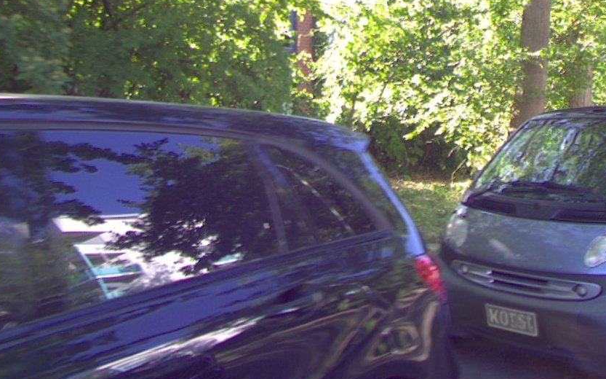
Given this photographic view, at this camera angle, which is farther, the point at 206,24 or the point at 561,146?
the point at 206,24

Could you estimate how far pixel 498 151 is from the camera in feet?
16.3

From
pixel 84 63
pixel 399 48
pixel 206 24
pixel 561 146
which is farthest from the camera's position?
pixel 399 48

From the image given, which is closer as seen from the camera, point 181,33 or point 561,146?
point 561,146

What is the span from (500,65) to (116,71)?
18.1ft

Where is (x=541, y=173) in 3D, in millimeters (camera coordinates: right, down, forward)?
(1537, -103, 4720)

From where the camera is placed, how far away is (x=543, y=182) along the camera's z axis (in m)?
4.47

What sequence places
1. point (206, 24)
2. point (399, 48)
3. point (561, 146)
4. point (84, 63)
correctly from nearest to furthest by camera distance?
point (561, 146) → point (84, 63) → point (206, 24) → point (399, 48)

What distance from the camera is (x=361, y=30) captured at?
8.51m

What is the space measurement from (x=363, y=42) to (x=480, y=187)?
15.9ft

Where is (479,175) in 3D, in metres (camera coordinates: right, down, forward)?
(1.18, -0.10, 4.89)

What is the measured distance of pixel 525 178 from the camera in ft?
14.9

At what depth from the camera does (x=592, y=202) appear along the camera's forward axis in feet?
18.5

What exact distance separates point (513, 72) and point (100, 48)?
22.8ft

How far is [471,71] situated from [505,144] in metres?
4.89

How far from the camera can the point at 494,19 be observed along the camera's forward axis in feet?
34.4

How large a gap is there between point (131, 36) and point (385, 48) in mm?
3975

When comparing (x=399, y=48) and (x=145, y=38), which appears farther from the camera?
(x=399, y=48)

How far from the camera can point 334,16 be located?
8232 mm

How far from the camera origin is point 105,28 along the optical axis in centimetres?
754

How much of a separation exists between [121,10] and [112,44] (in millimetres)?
1332

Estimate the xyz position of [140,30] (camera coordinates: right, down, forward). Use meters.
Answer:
(-1.63, -1.53, 7.07)

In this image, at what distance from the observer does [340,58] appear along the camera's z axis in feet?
31.4
